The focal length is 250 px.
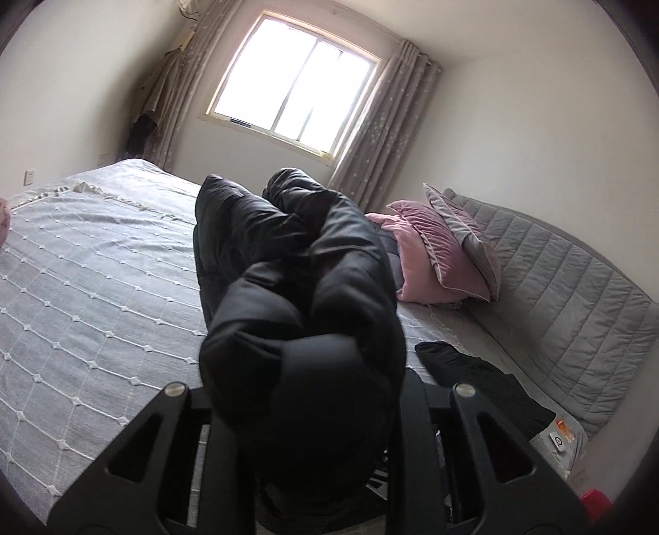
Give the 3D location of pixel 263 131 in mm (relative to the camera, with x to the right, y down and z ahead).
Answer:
(-580, -1386, 2374)

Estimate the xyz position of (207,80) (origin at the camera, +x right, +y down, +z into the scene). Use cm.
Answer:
(-117.5, -192.9, 197.7)

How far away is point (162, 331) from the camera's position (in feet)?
1.203

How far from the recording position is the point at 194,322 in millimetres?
430

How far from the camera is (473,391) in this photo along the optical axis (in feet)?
0.209

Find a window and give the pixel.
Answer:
(293, 87)

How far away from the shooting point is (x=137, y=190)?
851 millimetres

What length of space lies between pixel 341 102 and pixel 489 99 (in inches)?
66.81

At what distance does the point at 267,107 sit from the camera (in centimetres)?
239.4

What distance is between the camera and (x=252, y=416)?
0.050 m

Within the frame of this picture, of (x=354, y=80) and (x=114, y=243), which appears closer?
(x=114, y=243)

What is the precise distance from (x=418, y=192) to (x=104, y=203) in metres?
2.415

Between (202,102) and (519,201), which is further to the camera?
(202,102)

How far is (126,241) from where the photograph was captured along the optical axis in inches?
20.51

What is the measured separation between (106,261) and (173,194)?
2.330ft

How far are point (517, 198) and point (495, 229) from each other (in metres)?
0.292

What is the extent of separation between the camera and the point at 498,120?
1456mm
